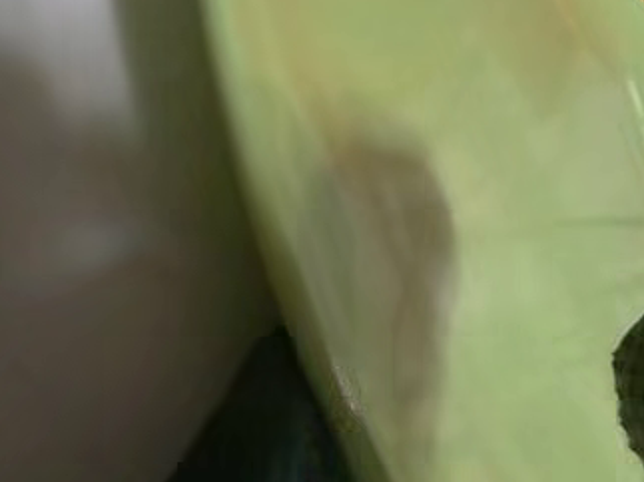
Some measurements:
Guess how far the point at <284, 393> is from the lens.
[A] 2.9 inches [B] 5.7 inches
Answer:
A
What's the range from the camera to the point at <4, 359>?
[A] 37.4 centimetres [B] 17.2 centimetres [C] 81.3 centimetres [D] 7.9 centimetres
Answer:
D
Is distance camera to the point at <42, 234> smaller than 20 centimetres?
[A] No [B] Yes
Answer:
B
